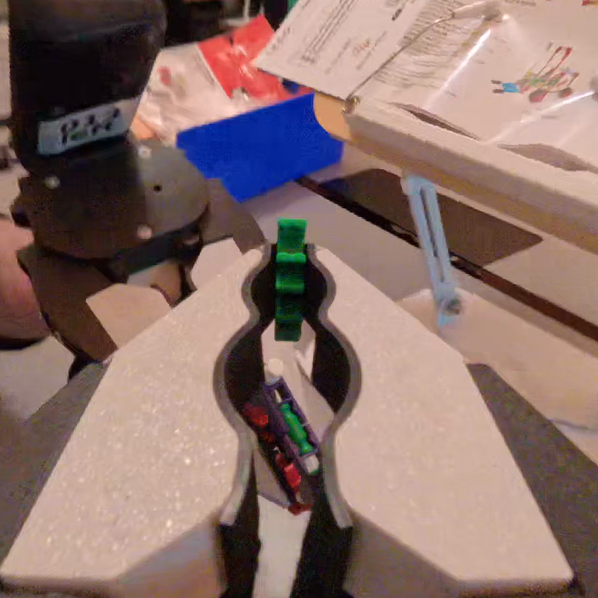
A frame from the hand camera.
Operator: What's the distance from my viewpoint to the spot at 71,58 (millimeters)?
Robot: Estimated at 175 mm.
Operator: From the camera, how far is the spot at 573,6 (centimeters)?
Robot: Roughly 29.0 cm.
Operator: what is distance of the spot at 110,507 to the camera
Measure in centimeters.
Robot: Its depth is about 7.0 cm.
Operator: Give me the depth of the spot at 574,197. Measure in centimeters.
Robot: The depth is 23.4 cm.
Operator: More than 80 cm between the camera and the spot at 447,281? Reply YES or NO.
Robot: NO
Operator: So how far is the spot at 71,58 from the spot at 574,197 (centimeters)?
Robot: The distance is about 18.9 cm.
